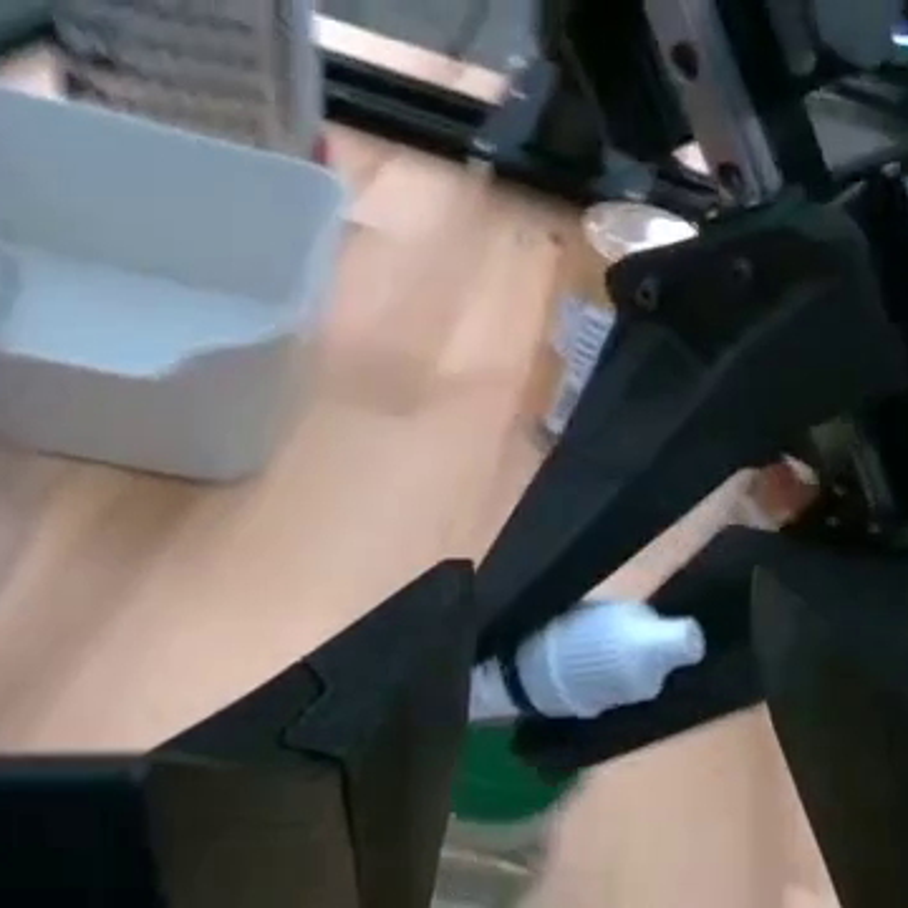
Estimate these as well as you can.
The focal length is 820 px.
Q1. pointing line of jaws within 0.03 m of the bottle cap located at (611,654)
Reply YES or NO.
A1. YES

